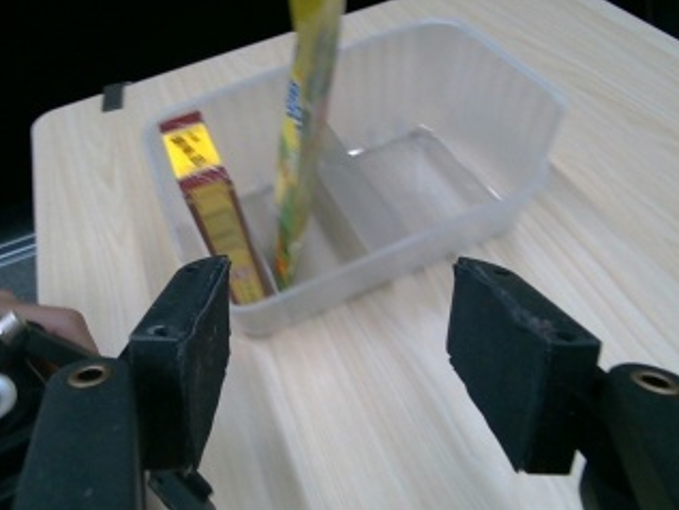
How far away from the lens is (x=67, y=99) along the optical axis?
2.844ft

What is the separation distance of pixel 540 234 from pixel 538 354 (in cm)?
28.7

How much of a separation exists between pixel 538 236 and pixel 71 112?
454 millimetres

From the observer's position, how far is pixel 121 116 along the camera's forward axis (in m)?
0.450

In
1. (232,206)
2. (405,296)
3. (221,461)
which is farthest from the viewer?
(405,296)

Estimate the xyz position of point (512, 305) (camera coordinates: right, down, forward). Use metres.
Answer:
(0.029, 0.009, 0.083)

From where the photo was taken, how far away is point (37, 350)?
155 millimetres

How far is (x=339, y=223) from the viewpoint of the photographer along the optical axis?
35.4cm

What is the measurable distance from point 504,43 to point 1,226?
49.36 inches

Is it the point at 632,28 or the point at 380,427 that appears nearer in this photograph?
the point at 380,427

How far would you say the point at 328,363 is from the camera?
0.289 meters

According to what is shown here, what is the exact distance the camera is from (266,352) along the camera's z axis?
0.968ft

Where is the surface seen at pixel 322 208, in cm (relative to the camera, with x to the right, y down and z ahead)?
(-1.4, -3.6, 36.2)

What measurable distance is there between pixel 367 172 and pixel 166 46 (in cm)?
67.7

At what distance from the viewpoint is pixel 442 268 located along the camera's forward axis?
326 mm

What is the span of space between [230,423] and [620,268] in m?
0.266

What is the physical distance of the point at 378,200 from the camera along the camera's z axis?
14.40 inches

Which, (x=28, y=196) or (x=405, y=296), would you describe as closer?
(x=405, y=296)

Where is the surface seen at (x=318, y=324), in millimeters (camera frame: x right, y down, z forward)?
(-15, 46, 305)

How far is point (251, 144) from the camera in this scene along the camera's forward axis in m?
0.346

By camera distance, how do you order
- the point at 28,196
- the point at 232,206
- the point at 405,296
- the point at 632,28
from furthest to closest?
the point at 28,196
the point at 632,28
the point at 405,296
the point at 232,206

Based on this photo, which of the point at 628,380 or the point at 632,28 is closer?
the point at 628,380

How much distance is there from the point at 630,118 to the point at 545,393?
16.15 inches
